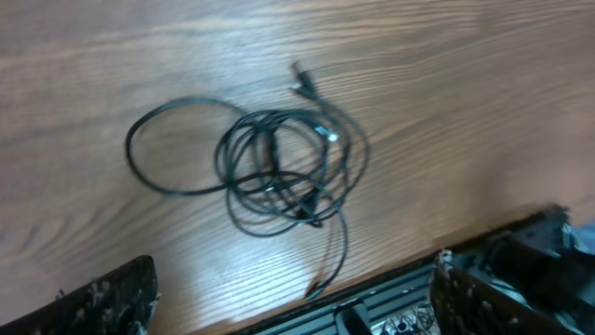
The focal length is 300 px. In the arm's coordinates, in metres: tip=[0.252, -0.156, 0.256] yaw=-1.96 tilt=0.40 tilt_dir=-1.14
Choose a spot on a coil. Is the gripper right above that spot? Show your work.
Coil: at (278, 172)
Where the gripper would land: (232, 160)
Gap right in the picture ≈ 0.054 m
Gap up in the picture ≈ -0.016 m
Picture right, in the arm's axes = (cos(yaw), sin(yaw)) = (cos(-1.96), sin(-1.96)) = (-0.379, -0.925)
Picture up, in the arm's axes = (-sin(yaw), cos(yaw)) = (0.925, -0.379)
Move = gap right × picture right + gap up × picture up = 0.054 × (-0.379, -0.925) + (-0.016) × (0.925, -0.379) = (-0.035, -0.044) m
Target = tip + move = (0.252, -0.156) + (-0.035, -0.044) = (0.217, -0.200) m
Distance to move = √((-0.035)² + (-0.044)²) = 0.056 m
Lined up (within 0.02 m)? 0.056 ≥ 0.02, so no
